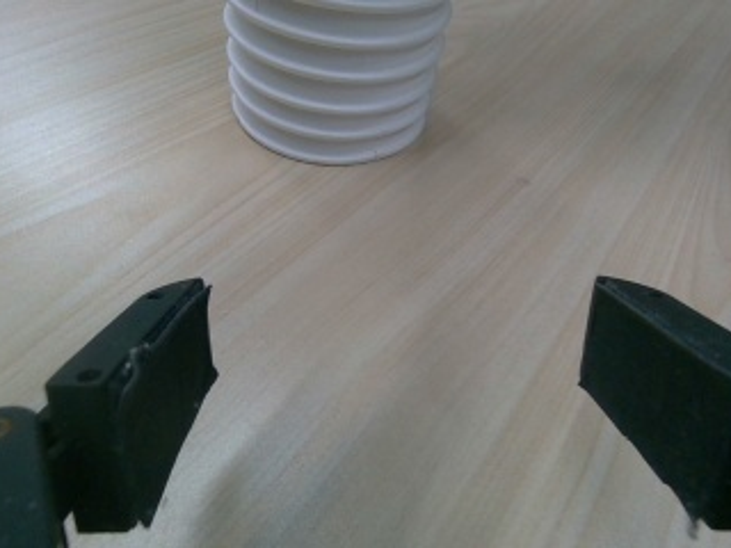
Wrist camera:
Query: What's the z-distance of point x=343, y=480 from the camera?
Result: Its depth is about 4.7 in.
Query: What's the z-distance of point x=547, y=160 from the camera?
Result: Its depth is about 8.7 in.
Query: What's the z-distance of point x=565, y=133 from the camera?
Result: Its depth is about 9.4 in.
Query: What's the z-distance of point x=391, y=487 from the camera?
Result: Its depth is about 4.7 in.
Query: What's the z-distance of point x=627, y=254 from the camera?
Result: Its depth is about 7.4 in.
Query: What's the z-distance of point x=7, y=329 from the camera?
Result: Its depth is about 5.2 in.
